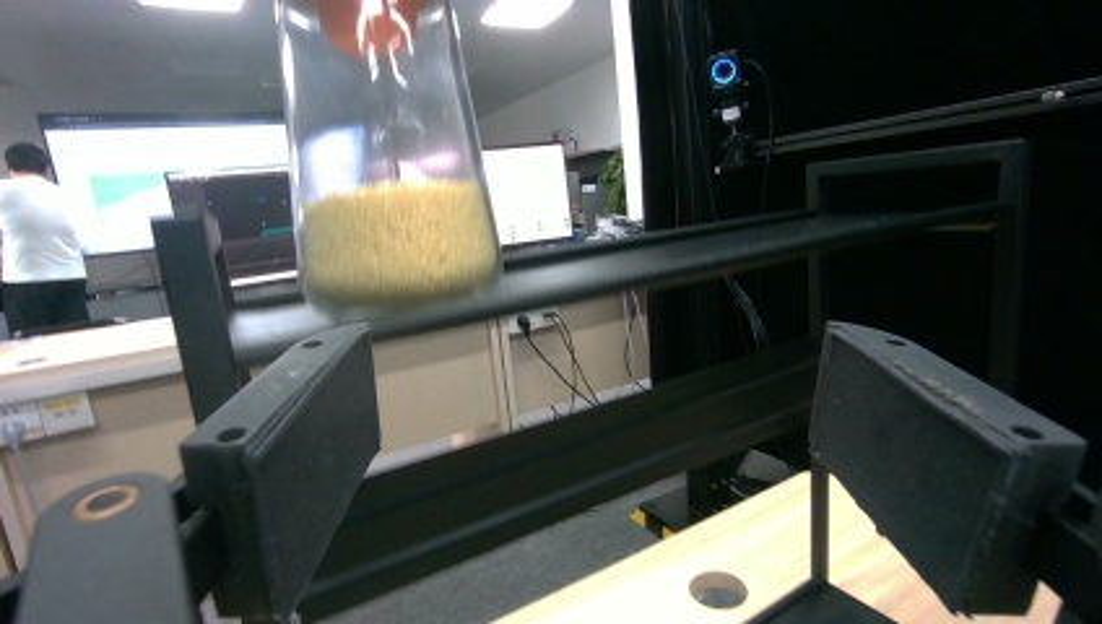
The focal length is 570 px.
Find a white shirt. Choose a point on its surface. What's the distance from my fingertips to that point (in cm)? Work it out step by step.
Where the fingertips would meet: at (597, 350), depth ~ 11.4 cm
White shirt: at (42, 258), depth ~ 299.8 cm
Forward = object depth - fingertip depth = 299.8 - 11.4 = 288.4 cm
Right of the fingertips ~ -272.2 cm
Down from the fingertips ~ -29.7 cm
Total distance = sqrt(forward**2 + right**2 + down**2) = sqrt(288.4**2 + (-272.2)**2 + (-29.7)**2) = 397.7 cm
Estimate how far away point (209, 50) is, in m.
3.930
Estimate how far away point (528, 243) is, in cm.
181.9
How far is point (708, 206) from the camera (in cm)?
127.1
